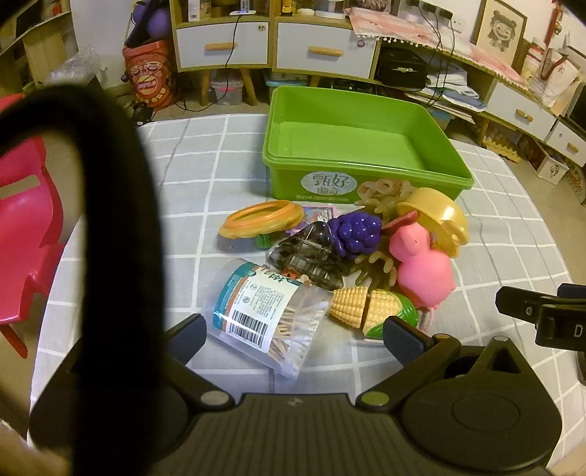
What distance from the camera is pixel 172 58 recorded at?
0.861 m

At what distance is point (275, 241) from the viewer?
0.881ft

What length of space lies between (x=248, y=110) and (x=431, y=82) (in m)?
0.762

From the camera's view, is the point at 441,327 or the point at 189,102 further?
the point at 189,102

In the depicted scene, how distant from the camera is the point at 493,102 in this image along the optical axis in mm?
803

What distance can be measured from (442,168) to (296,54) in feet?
2.627

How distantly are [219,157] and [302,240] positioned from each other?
20.1 centimetres

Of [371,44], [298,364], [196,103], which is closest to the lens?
[298,364]

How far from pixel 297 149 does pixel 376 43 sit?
76.8 cm

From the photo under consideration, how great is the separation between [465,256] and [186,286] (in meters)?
0.314

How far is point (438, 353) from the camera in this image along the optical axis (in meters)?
0.082

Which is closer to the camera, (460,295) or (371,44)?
(460,295)

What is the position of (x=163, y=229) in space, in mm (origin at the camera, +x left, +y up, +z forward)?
(146, 28, 279)

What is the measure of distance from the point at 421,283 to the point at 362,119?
1.016ft

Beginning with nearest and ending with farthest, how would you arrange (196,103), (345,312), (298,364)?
(298,364), (345,312), (196,103)

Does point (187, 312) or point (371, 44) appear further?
point (371, 44)

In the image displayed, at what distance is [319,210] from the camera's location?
0.289 metres

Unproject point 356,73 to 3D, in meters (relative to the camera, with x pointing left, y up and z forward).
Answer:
(-0.238, 0.687, 0.849)

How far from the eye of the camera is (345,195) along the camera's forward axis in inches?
11.74

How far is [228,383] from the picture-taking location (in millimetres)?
200

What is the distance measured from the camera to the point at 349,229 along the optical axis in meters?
0.230

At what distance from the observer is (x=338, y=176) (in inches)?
10.78

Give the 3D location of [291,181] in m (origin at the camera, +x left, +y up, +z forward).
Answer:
(0.003, 0.077, 0.283)
